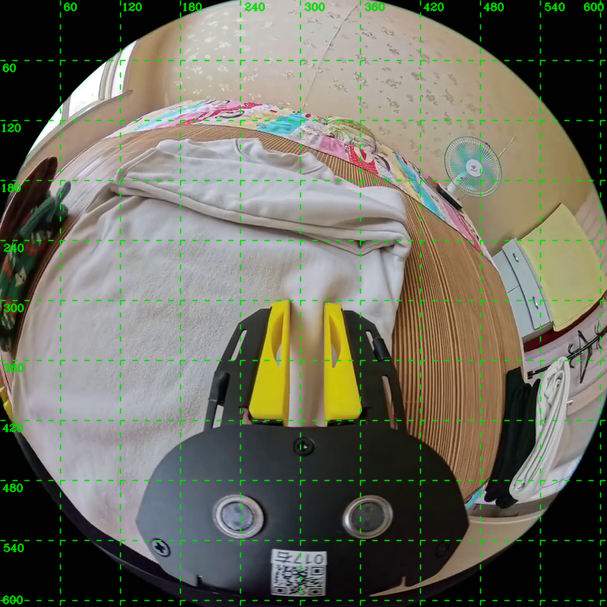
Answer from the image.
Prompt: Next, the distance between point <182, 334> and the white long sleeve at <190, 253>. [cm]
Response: They're about 8.5 cm apart.

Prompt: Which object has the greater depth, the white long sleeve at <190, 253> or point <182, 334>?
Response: The white long sleeve at <190, 253> is the farther one.

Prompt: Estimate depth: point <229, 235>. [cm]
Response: Depth: 17.9 cm.

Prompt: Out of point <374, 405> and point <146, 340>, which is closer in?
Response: Closer: point <374, 405>

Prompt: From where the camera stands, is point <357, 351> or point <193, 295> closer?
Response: Point <357, 351> is nearer the lens.

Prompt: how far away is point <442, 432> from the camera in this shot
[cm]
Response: Roughly 17.8 cm.

